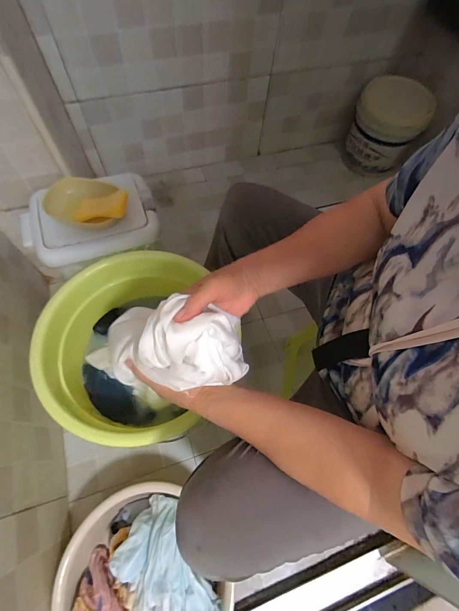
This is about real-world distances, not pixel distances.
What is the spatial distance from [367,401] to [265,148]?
1134 millimetres

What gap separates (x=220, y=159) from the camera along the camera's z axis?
117.8 cm

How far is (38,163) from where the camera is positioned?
606 mm

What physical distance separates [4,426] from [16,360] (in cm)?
14.0

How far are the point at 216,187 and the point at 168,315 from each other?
93.2 centimetres

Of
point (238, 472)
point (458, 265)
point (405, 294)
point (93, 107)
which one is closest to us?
point (458, 265)

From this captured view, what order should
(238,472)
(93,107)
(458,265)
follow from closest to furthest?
(458,265), (238,472), (93,107)

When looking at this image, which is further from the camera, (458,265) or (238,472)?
(238,472)

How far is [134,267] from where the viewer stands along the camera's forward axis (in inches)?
24.65

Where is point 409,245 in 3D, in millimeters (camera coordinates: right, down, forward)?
(164, -55, 274)

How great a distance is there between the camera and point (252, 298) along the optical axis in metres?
0.38

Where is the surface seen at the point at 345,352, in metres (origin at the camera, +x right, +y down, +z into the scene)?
(0.144, 0.058, 0.371)

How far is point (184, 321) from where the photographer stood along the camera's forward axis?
309 millimetres

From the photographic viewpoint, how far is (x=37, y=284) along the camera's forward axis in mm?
818

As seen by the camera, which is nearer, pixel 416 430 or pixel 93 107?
pixel 416 430

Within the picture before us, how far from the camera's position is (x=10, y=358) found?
23.85 inches

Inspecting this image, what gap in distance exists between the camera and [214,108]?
0.99 meters

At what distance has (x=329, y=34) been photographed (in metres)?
0.89

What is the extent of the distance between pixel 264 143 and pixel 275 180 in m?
0.16

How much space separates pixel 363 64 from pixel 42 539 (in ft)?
5.05

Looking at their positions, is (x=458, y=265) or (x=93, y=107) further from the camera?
(x=93, y=107)

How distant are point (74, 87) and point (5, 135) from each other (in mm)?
414

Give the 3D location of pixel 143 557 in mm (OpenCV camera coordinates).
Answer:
(-159, 468, 556)
